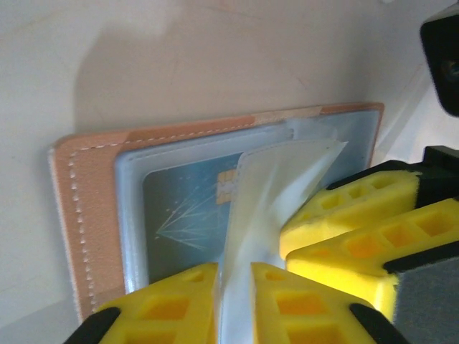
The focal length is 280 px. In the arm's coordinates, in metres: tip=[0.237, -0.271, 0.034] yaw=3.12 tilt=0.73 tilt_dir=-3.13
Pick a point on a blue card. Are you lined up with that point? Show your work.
Blue card: pixel (187, 208)
Spot straight below the gripper: (217, 262)
Gap right in the picture: about -0.011 m
Gap up in the picture: about 0.026 m
Picture right, in the arm's axes = (cos(yaw), sin(yaw)) = (cos(3.12), sin(3.12)) = (-1.000, 0.022)
Picture up, in the arm's axes = (-sin(yaw), cos(yaw)) = (-0.022, -1.000)
Move = gap right * picture right + gap up * picture up = -0.011 * (-1.000, 0.022) + 0.026 * (-0.022, -1.000) = (0.010, -0.026) m
Goal = tip + move = (0.237, -0.271) + (0.010, -0.026) = (0.247, -0.297) m
Distance to move = sqrt(0.010^2 + (-0.026)^2) = 0.028 m
Lined up (within 0.02 m)? 0.028 >= 0.02, so no
